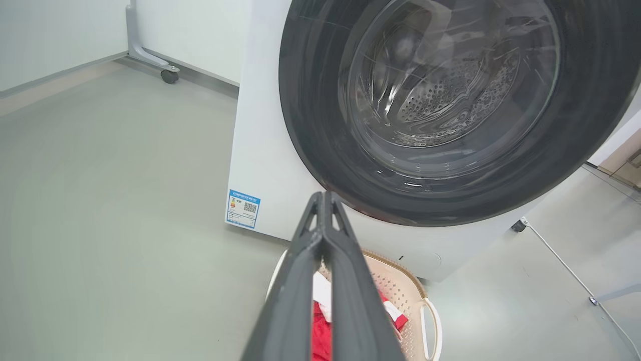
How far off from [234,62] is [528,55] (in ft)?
3.330

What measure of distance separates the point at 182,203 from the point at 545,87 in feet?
2.550

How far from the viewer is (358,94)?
38.6 cm

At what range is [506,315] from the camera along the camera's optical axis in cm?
74.4

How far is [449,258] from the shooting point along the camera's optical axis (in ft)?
1.993

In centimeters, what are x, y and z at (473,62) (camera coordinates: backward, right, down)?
(-35.1, 22.4, -18.8)

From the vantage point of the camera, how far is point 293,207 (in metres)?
0.532

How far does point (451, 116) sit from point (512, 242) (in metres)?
0.968

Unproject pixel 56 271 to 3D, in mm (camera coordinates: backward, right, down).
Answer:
(-431, -502, 153)

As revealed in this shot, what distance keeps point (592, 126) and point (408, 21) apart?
1.021 ft

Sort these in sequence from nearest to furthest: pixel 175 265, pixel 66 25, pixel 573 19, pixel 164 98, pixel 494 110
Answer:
pixel 573 19 → pixel 494 110 → pixel 175 265 → pixel 66 25 → pixel 164 98

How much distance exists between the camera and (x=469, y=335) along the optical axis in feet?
2.124

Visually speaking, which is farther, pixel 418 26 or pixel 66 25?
pixel 66 25

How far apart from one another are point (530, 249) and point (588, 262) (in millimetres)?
440

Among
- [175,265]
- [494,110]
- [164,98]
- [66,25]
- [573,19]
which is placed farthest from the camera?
[164,98]

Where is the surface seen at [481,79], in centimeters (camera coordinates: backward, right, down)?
(-36.5, 24.5, -17.0)

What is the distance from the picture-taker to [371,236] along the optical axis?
22.41 inches

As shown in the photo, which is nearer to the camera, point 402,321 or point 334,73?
point 334,73

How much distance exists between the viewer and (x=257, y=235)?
646 mm

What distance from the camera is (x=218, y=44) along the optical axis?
98.1 cm

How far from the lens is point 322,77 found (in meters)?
0.350

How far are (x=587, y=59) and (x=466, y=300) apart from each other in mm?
677

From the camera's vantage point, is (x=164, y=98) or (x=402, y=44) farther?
(x=164, y=98)
